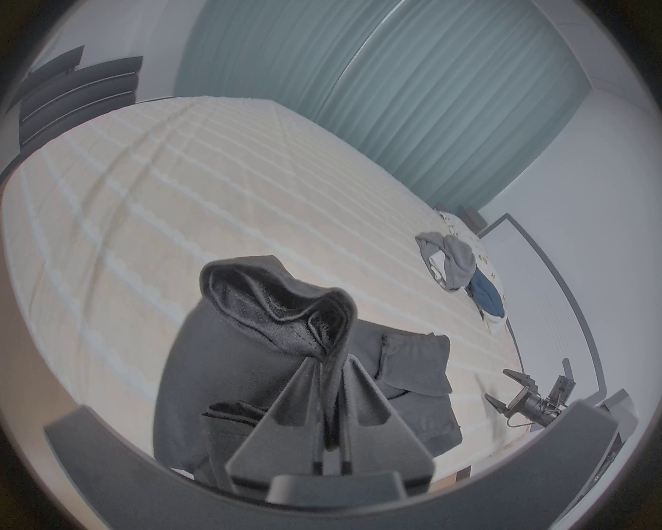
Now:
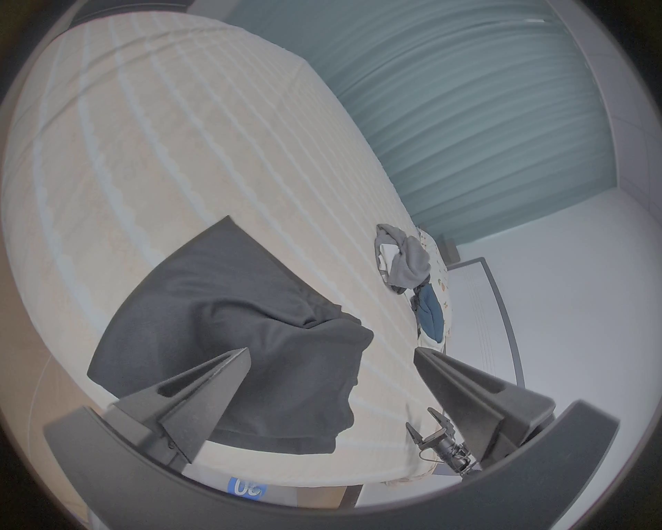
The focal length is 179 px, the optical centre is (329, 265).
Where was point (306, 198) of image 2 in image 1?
[367, 254]
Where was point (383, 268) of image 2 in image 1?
[438, 277]
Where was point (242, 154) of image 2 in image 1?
[308, 245]
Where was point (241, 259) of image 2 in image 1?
[366, 343]
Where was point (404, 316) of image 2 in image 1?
[467, 307]
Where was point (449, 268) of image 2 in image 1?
[480, 236]
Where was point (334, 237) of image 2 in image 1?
[399, 275]
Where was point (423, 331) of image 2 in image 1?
[486, 311]
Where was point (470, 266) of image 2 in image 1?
[499, 226]
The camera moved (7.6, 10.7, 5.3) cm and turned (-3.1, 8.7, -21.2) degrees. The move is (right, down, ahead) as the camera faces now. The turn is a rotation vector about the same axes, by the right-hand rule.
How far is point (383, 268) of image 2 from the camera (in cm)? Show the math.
Match in image 1: (438, 277)
Lens distortion: too large to triangulate
Estimated depth ≈ 49.5 cm
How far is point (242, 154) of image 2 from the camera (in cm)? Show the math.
Match in image 1: (308, 245)
Lens distortion: too large to triangulate
Estimated depth ≈ 24.0 cm
